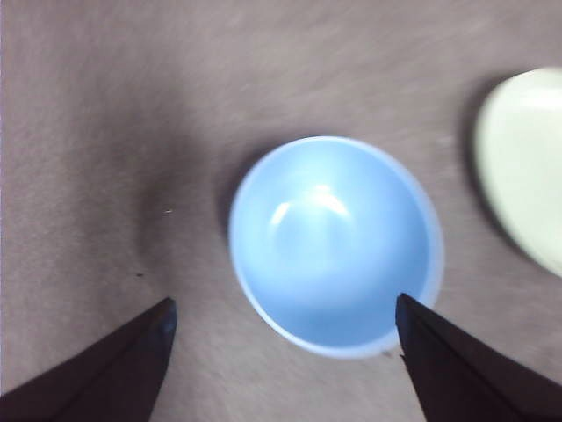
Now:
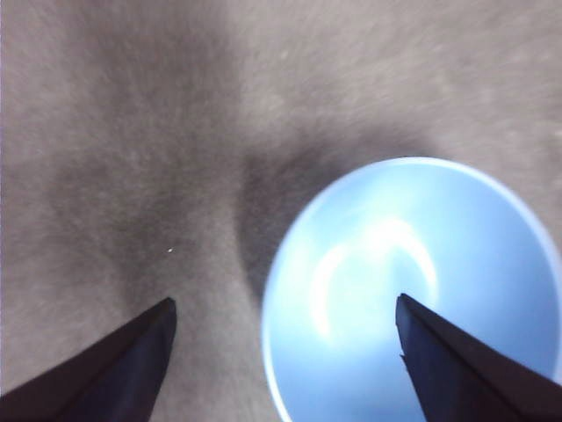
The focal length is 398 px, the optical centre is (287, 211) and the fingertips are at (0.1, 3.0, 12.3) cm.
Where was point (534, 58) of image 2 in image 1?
[421, 90]
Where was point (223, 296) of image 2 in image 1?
[207, 244]
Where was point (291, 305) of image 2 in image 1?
[254, 242]
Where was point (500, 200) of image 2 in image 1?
[390, 172]
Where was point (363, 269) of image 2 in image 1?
[303, 220]
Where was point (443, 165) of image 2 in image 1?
[347, 144]
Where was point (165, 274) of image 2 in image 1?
[165, 227]
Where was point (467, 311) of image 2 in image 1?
[371, 246]
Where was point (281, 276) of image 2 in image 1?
[241, 221]
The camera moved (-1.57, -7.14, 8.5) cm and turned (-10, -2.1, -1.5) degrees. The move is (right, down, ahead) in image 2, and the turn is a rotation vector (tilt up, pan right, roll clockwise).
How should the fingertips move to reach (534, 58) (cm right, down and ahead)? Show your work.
In image 1: (421, 90)
Lens distortion: small
Corrected for the turn = (421, 90) rotated by (10, 2.1, 1.5) degrees = (452, 11)
Parallax in x = 452 − 534 = -82 px
Pixels from centre = 452 − 287 = 165 px
Depth = (focal length × move right − pixels from centre × move ahead) / parallax = (398 × (-1.57) − 165 × 8.5) / (-82) = (-624.86 − 1402.5) / (-82) = -2027.36 / (-82) = 24.7 cm
Right of the camera = (x − centre x) × depth / focal length = (534 − 287) × 24.7 / 398 = 15.3 cm
Down from the camera = (y − centre y) × depth / focal length = (58 − 211) × 24.7 / 398 = -9.5 cm
From the fingertips = (right, down, depth) − fingertips = (15.3, -9.5, 24.7) − (0.1, 3.0, 12.3) = (15.2, -12.5, 12.4) cm
Between the fingers? no
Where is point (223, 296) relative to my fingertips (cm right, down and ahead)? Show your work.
In image 1: (207, 244)
Lens distortion: small
Corrected for the turn = (207, 244) rotated by (10, 2.1, 1.5) degrees = (222, 172)
Parallax in y = 172 − 296 = -124 px
Pixels from centre = 172 − 211 = -39 px
Depth = (focal length × move down − pixels from centre × move ahead) / parallax = (398 × (-7.14) − (-39) × 8.5) / (-124) = (-2841.72 − (-331.5)) / (-124) = -2510.22 / (-124) = 20.2 cm
Right of the camera = (x − centre x) × depth / focal length = (223 − 287) × 20.2 / 398 = -3.2 cm
Down from the camera = (y − centre y) × depth / focal length = (296 − 211) × 20.2 / 398 = 4.3 cm
From the fingertips = (right, down, depth) − fingertips = (-3.2, 4.3, 20.2) − (0.1, 3.0, 12.3) = (-3.3, 1.3, 7.9) cm
Between the fingers? no
